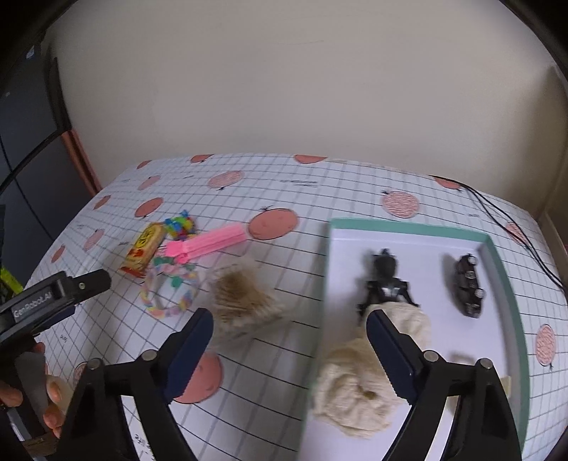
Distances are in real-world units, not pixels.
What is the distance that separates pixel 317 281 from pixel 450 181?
0.363 meters

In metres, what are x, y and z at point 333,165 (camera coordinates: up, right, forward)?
(0.165, 0.089, 0.397)

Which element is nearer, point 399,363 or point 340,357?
point 399,363

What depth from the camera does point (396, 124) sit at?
1.133 feet

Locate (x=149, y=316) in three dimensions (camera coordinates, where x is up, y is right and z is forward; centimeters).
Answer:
(-8.2, -16.9, 22.0)

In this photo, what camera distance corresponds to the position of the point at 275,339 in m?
0.195

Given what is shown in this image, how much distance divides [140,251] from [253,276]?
18.5 cm

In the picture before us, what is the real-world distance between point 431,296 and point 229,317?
8.17 inches

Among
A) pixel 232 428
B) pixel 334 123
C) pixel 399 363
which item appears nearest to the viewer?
pixel 399 363

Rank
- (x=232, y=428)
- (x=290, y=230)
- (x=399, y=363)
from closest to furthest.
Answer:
(x=399, y=363), (x=232, y=428), (x=290, y=230)

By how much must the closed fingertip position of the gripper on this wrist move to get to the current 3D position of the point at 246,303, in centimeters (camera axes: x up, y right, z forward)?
(-1.1, -3.9, 6.3)

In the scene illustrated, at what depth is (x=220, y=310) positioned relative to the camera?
185mm

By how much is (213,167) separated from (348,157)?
30.2 centimetres

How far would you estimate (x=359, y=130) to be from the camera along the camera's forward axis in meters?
0.382

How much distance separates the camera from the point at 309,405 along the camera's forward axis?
0.139 metres

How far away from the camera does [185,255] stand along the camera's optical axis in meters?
0.262

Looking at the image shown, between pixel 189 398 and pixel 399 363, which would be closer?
pixel 399 363

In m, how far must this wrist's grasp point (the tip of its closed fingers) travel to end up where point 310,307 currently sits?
0.090

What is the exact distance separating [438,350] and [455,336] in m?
0.028

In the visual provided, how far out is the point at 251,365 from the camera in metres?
0.179

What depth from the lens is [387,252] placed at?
8.18 inches

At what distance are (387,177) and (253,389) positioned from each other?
1.269ft

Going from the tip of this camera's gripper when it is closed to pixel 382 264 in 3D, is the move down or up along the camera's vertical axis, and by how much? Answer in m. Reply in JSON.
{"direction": "up", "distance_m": 0.023}

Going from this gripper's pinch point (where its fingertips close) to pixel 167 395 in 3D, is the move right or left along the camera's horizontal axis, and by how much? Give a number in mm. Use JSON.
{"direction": "left", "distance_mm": 43}

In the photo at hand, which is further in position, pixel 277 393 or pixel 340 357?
pixel 277 393

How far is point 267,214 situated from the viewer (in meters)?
0.318

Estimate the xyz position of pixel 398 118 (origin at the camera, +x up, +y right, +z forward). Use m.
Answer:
(0.261, 0.219, 0.336)
